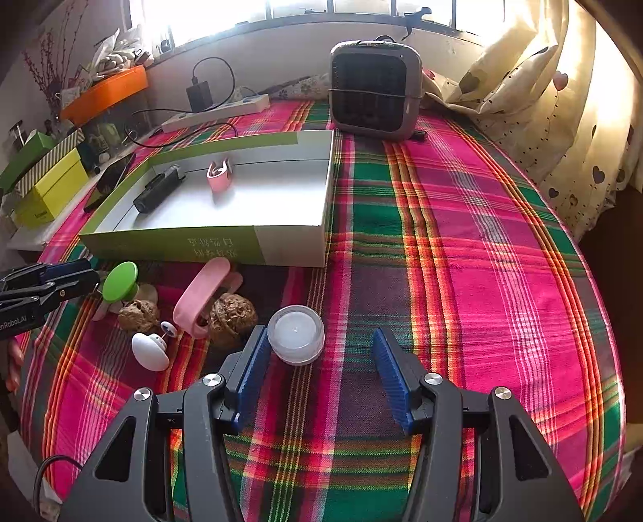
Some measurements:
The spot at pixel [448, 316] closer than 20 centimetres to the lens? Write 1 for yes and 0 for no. 1
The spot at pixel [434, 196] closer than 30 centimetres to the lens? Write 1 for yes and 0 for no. 1
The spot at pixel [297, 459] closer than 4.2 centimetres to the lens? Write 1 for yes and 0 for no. 0
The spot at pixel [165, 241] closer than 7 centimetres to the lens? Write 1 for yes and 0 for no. 0
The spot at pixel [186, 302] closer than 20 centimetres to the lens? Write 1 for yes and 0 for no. 1
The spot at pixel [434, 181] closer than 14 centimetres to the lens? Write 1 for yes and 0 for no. 0
